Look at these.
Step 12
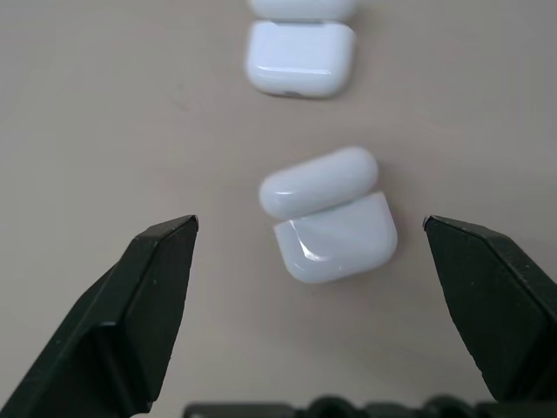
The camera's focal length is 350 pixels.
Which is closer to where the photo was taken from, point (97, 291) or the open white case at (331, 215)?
point (97, 291)

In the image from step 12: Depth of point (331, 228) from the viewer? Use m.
0.129

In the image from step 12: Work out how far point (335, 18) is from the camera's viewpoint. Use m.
0.143

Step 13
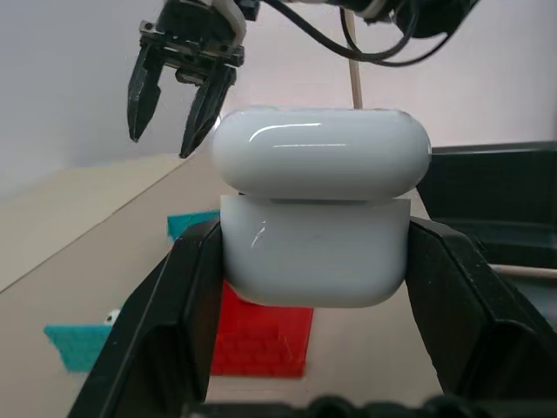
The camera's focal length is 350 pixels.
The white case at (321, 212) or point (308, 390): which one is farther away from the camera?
point (308, 390)

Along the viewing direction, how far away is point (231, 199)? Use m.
0.087

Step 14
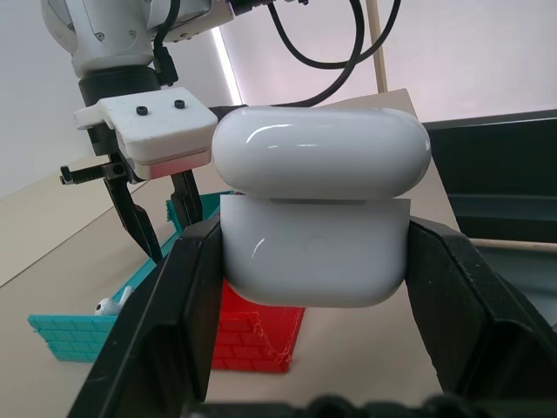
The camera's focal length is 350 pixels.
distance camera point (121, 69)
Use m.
0.207

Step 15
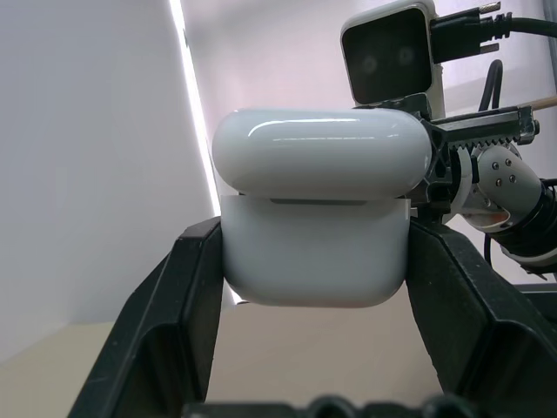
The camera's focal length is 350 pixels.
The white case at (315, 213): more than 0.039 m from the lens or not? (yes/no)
Yes

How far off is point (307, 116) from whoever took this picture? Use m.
0.074

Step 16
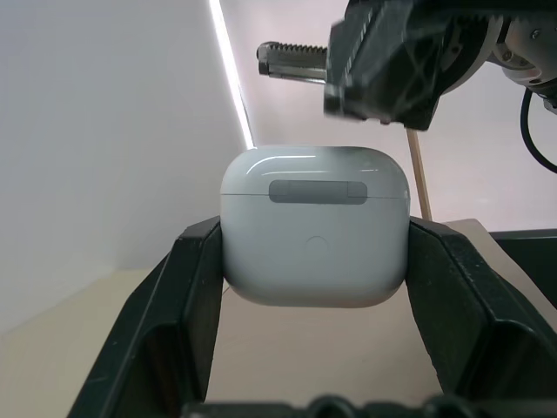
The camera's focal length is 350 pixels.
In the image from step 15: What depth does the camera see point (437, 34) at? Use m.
0.168

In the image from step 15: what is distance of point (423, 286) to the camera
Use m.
0.082

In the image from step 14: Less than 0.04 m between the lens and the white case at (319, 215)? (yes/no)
No

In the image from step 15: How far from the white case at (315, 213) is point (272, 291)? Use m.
0.023

